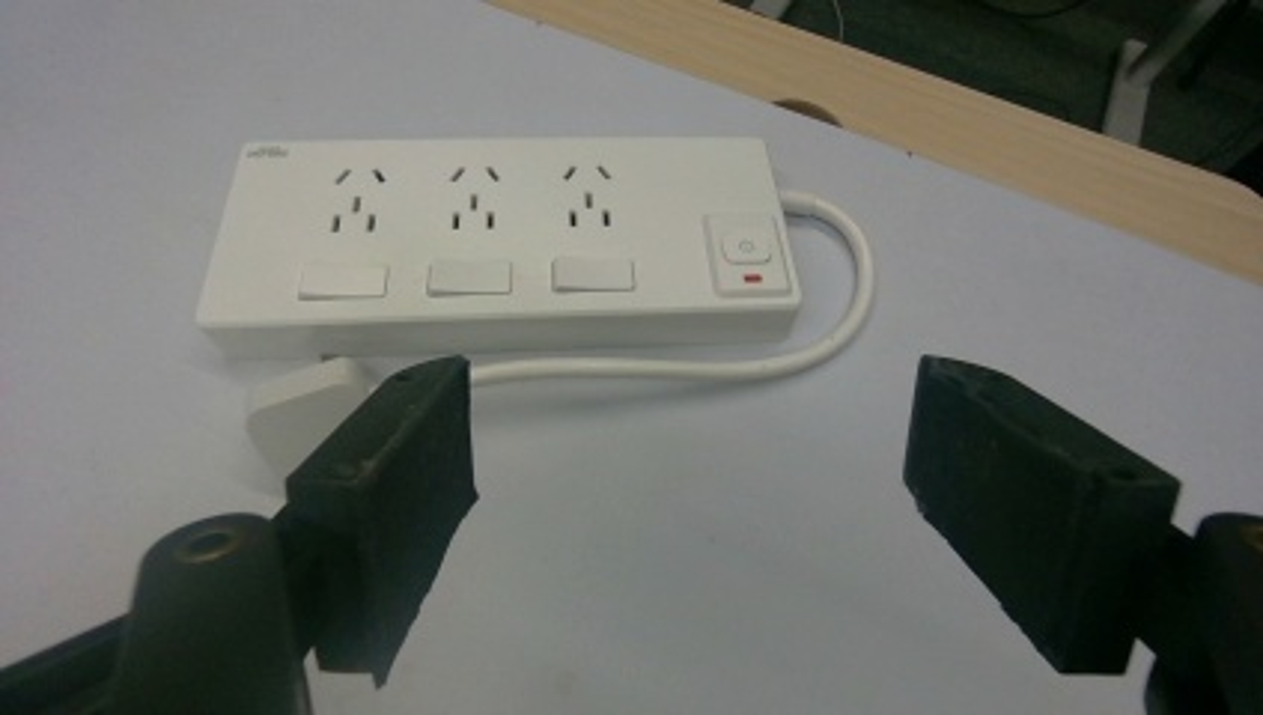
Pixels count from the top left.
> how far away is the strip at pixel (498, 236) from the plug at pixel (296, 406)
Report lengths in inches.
3.7
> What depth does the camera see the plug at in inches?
7.6
